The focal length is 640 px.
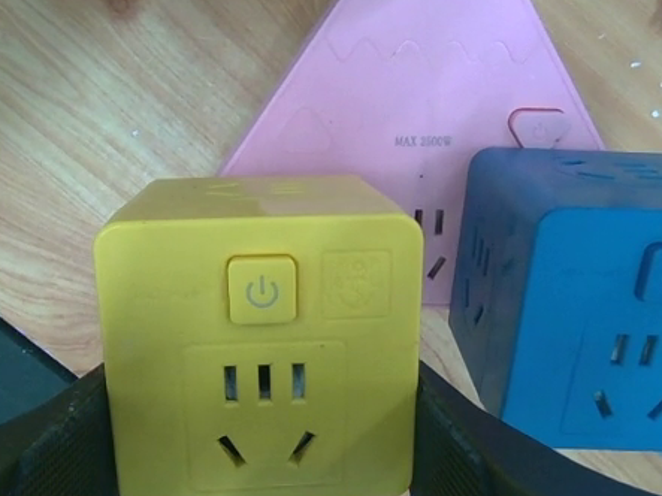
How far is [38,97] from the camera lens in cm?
21.8

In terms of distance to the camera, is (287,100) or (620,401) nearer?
(620,401)

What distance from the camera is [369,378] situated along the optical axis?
120 millimetres

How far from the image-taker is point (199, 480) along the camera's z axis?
0.393ft

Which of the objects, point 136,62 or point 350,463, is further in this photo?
point 136,62

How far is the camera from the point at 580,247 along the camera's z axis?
0.134m

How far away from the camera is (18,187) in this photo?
22.1 centimetres

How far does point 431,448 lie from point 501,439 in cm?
2.0

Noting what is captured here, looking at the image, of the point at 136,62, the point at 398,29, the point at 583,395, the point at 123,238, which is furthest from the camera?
the point at 136,62

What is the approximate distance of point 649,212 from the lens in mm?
132

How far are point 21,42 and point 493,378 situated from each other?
186 mm

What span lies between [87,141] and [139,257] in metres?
0.127

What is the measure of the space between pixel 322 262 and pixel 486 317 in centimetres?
6.5

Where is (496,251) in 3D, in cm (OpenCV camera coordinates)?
(4.0, 0.1, 15.8)

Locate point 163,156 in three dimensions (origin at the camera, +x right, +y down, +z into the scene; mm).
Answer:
(-58, -32, 222)

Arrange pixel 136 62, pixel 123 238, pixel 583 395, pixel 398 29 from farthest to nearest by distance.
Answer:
pixel 136 62
pixel 398 29
pixel 583 395
pixel 123 238

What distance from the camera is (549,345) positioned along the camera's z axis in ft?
0.463

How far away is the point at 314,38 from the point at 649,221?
0.097m

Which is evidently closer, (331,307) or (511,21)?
(331,307)

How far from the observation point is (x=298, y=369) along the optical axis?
12.0cm

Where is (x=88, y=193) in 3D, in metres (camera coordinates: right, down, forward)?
(-0.085, -0.019, 0.222)

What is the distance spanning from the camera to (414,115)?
0.602 ft

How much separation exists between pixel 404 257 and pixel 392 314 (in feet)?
0.035
